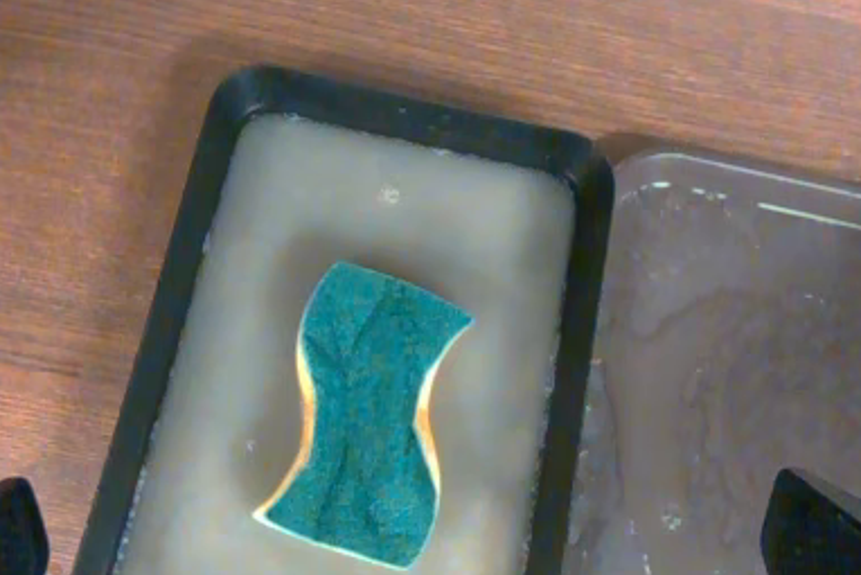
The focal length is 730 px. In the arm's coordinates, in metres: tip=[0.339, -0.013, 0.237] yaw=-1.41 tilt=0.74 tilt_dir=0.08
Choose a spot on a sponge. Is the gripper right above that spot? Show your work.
Sponge: pixel (354, 499)
Where the gripper would land: (364, 484)
Offset right in the picture ≈ -0.003 m
Offset up in the picture ≈ -0.007 m
Picture right, in the arm's axes = (cos(yaw), sin(yaw)) = (cos(-1.41), sin(-1.41)) = (0.160, -0.987)
Picture up, in the arm's axes = (-sin(yaw), cos(yaw)) = (0.987, 0.160)
Move = offset right · picture right + offset up · picture up = -0.003 · (0.160, -0.987) + (-0.007) · (0.987, 0.160) = (-0.007, 0.002) m
New position = tip + move = (0.339, -0.013) + (-0.007, 0.002) = (0.332, -0.011) m
Length of the move = √((-0.007)² + 0.002²) = 0.007 m
Lined up (within 0.02 m)? 0.007 < 0.02, so yes
